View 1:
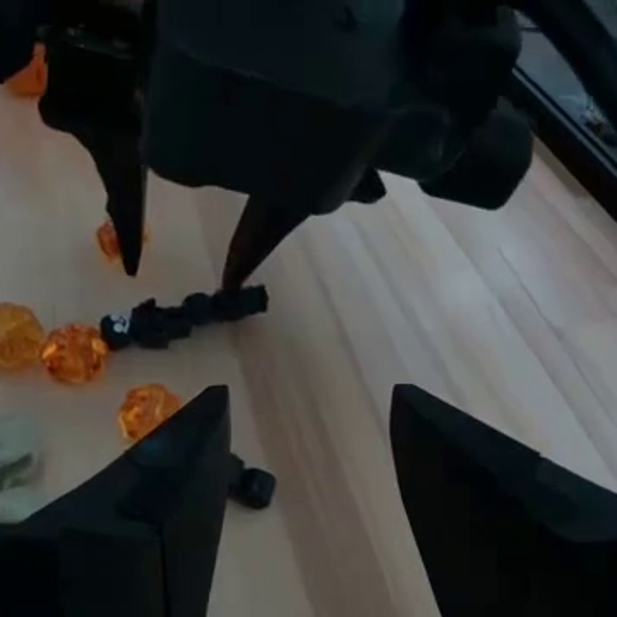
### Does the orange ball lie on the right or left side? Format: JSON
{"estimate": "left"}

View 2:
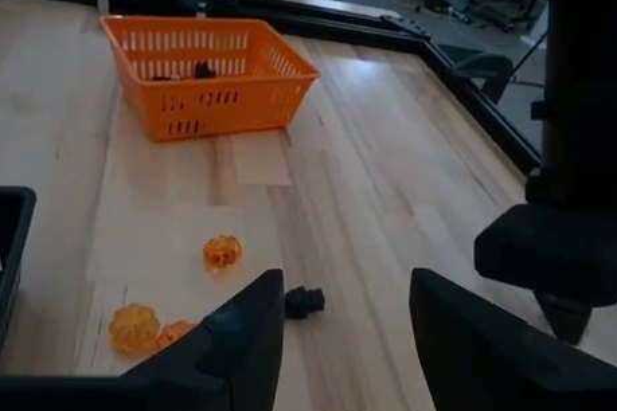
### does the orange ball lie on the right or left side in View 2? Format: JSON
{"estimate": "left"}

